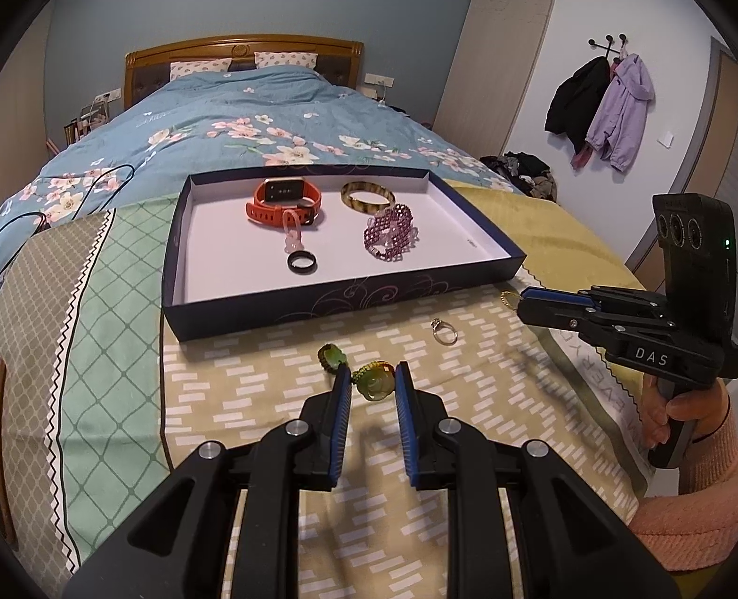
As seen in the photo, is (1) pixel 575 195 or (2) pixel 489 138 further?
(2) pixel 489 138

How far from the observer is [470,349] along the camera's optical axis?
0.196 meters

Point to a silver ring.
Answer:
[444, 331]

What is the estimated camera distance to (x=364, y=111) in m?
1.150

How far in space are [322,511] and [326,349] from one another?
0.092 m

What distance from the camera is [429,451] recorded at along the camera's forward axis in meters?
0.073

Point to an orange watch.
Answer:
(284, 202)

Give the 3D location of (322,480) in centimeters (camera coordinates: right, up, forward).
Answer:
(-1.2, -4.9, 6.7)

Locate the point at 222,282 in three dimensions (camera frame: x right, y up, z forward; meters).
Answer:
(-0.106, 0.012, 0.191)

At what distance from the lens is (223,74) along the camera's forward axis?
4.051ft

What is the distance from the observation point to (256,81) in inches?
50.54

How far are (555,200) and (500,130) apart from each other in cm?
70.1

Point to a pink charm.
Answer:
[292,230]

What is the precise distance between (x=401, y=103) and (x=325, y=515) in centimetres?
273.0

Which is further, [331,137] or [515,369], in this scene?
[331,137]

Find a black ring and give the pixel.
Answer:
(303, 263)

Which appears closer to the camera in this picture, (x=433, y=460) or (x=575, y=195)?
(x=433, y=460)

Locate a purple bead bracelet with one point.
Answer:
(392, 230)

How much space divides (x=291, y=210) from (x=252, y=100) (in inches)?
46.26

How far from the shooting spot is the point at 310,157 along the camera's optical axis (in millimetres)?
552

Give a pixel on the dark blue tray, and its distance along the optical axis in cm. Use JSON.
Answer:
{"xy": [321, 307], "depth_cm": 18.3}

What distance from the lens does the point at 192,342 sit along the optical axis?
0.503ft

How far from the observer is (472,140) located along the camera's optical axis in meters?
1.981
